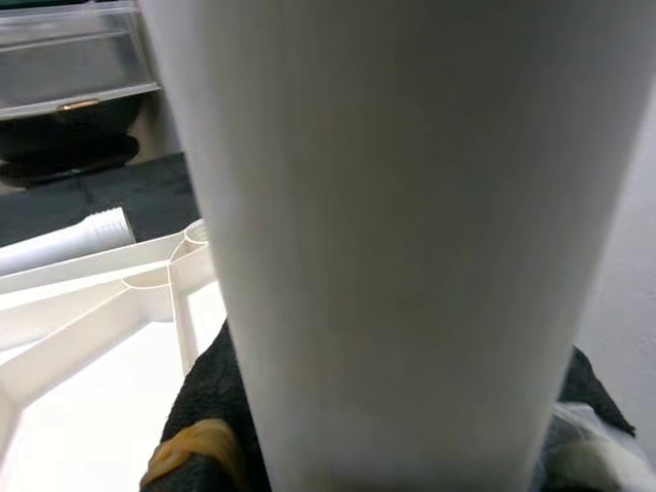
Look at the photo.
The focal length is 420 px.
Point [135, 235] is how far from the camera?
Its depth is about 45.2cm.

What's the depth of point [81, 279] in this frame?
It's roughly 35.3cm from the lens.

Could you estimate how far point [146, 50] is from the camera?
Its depth is about 76.0cm.

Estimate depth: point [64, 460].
23.2cm or so.

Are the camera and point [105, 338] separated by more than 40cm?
no

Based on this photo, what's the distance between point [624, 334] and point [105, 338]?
Close to 33.5cm.

